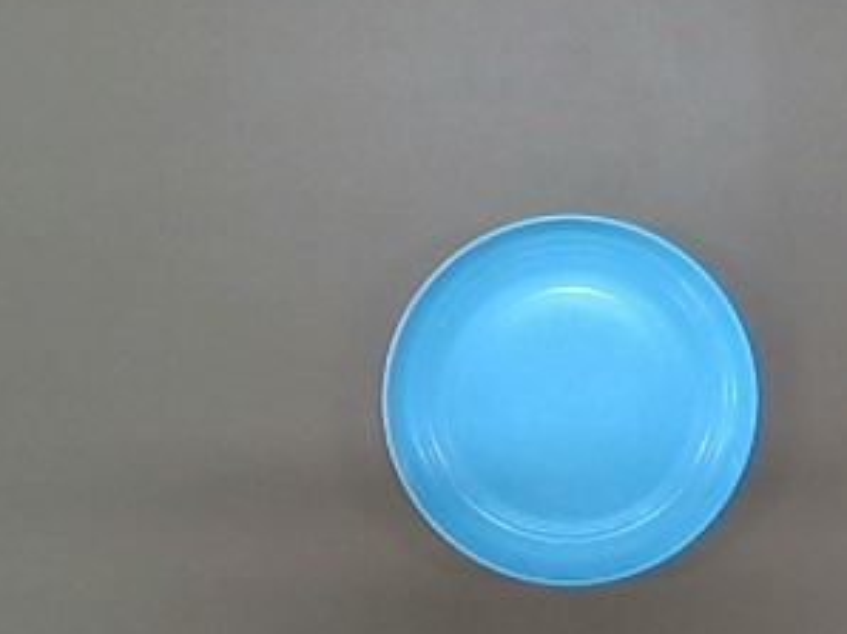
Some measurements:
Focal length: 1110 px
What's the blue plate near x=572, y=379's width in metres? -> 0.196
